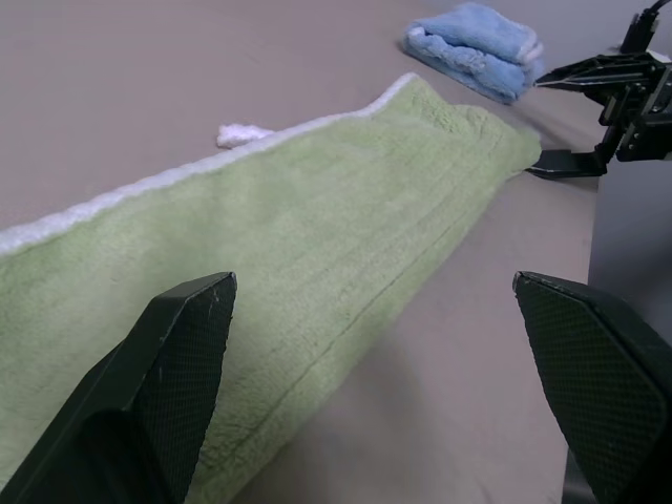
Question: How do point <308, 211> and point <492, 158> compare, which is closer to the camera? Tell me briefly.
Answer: Between point <308, 211> and point <492, 158>, the one that comes first in depth is point <308, 211>.

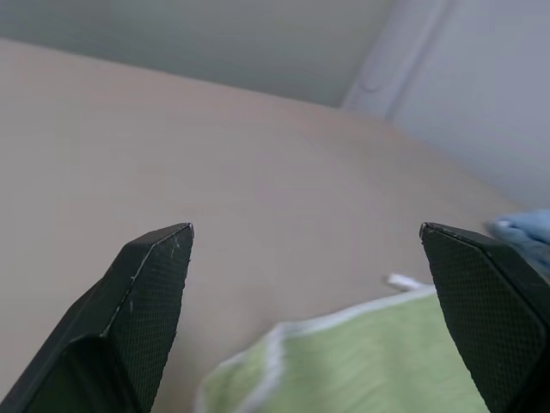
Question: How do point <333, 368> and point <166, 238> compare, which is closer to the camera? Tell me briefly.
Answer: Between point <333, 368> and point <166, 238>, the one that comes first in depth is point <166, 238>.

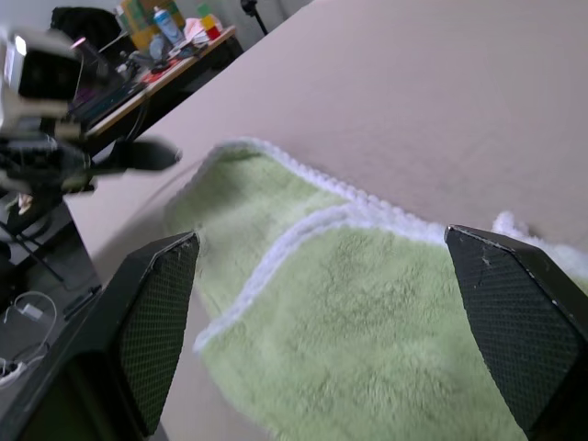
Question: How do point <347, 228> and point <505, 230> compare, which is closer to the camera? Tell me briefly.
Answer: Between point <347, 228> and point <505, 230>, the one that comes first in depth is point <505, 230>.

